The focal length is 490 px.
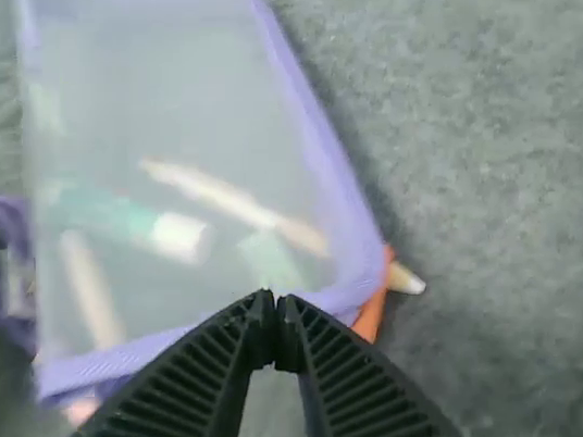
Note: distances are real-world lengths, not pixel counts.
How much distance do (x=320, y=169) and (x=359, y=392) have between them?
14.9 centimetres

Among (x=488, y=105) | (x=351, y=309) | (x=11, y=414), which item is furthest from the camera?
(x=488, y=105)

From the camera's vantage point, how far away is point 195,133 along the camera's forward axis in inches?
9.89

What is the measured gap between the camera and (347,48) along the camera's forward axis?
0.878ft

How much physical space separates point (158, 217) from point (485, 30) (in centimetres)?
19.8

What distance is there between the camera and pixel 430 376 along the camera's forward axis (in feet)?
0.631

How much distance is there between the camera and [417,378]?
19.3 cm

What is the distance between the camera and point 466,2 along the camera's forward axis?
273mm

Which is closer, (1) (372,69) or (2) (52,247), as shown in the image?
(2) (52,247)

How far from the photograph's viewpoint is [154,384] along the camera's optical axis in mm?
93

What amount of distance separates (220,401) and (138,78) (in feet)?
0.721

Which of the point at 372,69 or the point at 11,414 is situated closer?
the point at 11,414

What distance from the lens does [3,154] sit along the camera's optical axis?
26.1cm

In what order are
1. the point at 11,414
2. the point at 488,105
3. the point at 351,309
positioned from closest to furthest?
the point at 351,309 → the point at 11,414 → the point at 488,105

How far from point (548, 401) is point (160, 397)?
159 millimetres

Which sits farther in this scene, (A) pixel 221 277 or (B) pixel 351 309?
(A) pixel 221 277

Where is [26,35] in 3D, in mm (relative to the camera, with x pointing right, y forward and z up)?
(-148, 283, 103)

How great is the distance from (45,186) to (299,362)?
17.8 cm

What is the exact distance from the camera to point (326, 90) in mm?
257

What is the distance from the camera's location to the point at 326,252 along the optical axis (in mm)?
215

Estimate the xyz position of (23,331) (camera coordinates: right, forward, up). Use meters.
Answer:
(-0.117, 0.220, -0.049)

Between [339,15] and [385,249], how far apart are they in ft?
0.487

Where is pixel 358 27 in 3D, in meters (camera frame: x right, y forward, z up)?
(0.037, 0.273, 0.106)
